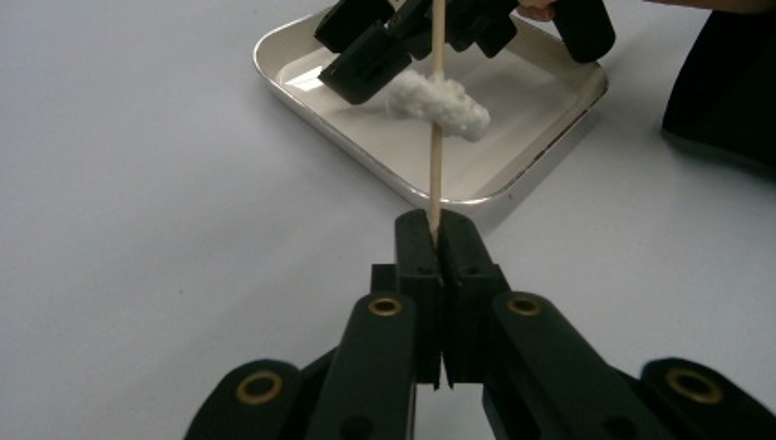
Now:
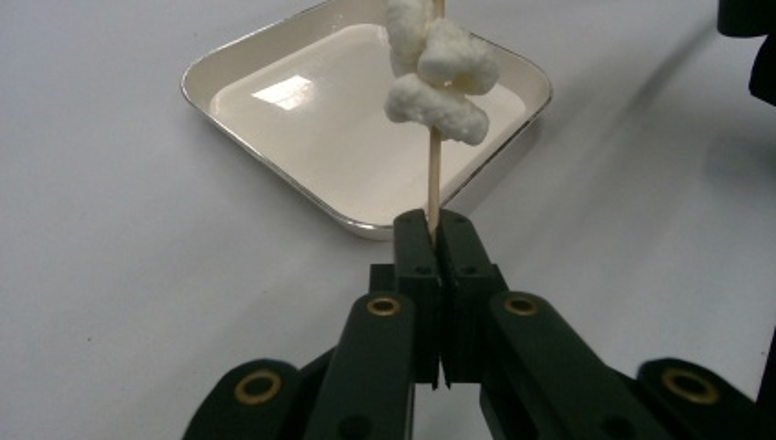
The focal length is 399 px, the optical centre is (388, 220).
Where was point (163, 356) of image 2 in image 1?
[246, 303]
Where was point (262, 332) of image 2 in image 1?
[337, 289]
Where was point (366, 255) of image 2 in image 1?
hidden
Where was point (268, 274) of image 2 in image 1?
[340, 236]
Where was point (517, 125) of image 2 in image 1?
[575, 113]
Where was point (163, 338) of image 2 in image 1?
[245, 287]
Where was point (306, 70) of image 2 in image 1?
hidden
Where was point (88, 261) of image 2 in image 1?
[172, 213]
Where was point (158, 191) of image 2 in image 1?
[233, 153]
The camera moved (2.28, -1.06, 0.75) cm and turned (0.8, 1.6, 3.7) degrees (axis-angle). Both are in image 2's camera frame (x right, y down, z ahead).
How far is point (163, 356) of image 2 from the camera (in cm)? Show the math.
Same point in image 1: (246, 303)
Lens distortion: small
With the camera's turn undone = (246, 303) rotated by (-0.8, -1.6, -3.7) degrees = (239, 319)
Parallax in x = 239 - 163 = 76 px
Pixels from centre = 239 - 388 = -149 px
Depth = (focal length * move right - pixels from centre * move ahead) / parallax = (399 * 2.28 - (-149) * 0.75) / 76 = (909.72 - (-111.75)) / 76 = 1021.47 / 76 = 13.4 cm
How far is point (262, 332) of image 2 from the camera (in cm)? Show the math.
Same point in image 1: (337, 289)
Lens distortion: small
With the camera's turn undone = (337, 289) rotated by (-0.8, -1.6, -3.7) degrees = (330, 299)
Parallax in x = 330 - 262 = 68 px
Pixels from centre = 330 - 388 = -58 px
Depth = (focal length * move right - pixels from centre * move ahead) / parallax = (399 * 2.28 - (-58) * 0.75) / 68 = (909.72 - (-43.5)) / 68 = 953.22 / 68 = 14.0 cm
